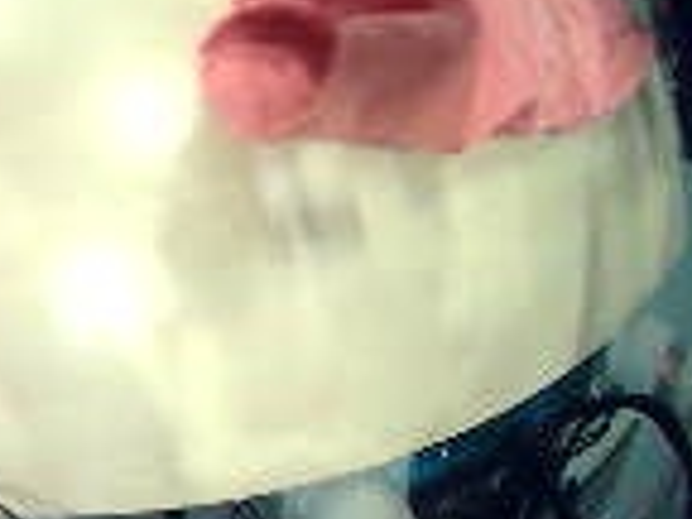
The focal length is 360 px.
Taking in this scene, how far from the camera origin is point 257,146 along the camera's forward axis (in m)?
0.212

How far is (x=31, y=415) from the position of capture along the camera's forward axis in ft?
0.591

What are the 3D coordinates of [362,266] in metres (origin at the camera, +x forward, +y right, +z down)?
(0.256, 0.011, 0.004)

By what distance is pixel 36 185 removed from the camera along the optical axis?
15.8 centimetres

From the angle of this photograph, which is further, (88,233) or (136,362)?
(136,362)

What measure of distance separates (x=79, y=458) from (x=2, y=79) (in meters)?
0.295

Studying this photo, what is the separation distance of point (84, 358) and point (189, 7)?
0.239 meters

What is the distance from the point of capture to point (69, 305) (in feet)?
0.591

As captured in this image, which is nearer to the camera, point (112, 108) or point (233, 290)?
point (112, 108)

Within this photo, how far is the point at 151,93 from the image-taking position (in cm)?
18.2

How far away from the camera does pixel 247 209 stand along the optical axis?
0.217m

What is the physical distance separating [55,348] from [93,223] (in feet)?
0.314

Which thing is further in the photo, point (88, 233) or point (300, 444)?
point (300, 444)

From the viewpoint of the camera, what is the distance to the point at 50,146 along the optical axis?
0.523 feet

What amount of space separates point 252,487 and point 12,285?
250 millimetres

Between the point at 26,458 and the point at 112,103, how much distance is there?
0.291 meters

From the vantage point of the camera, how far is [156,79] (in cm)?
18.2

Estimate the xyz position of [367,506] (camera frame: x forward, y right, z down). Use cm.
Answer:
(28.1, 4.1, 18.9)

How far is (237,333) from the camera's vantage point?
0.757ft

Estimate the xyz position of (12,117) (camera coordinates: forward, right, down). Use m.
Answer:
(0.145, -0.180, -0.098)

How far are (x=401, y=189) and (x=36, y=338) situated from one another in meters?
0.265
